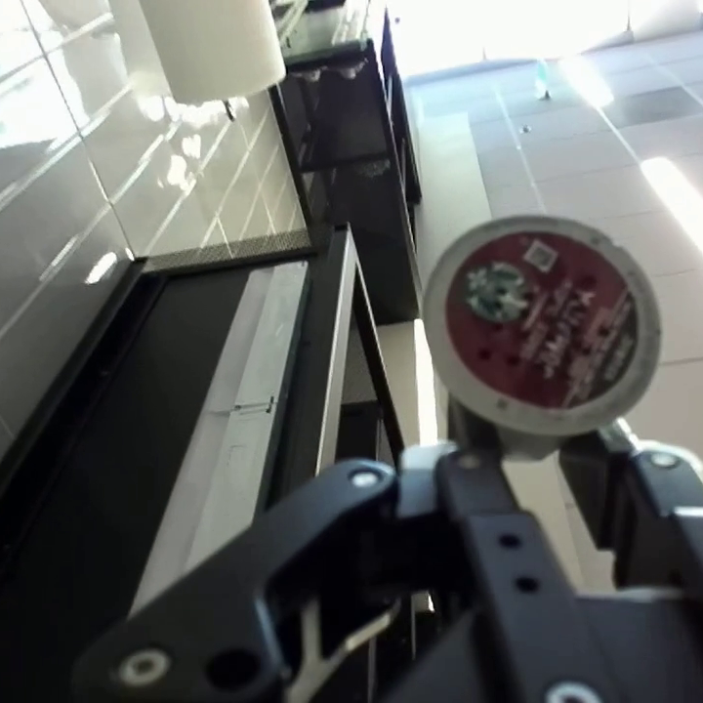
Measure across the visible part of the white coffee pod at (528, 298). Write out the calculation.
Real size ≈ 4.5 cm
Edge pixels: (491, 221), (593, 429)
Apparent size = √((593 - 491)² + (429 - 221)²) = 232 px
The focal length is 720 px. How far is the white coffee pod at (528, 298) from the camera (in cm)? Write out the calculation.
Depth = focal length · real size / apparent size = 720 · 4.5 / 232 = 14.0 cm
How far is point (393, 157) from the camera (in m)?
2.079
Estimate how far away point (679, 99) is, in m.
3.666
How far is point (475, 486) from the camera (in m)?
0.118
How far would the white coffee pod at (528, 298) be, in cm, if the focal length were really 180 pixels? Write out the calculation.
Depth = focal length · real size / apparent size = 180 · 4.5 / 232 = 3.5 cm
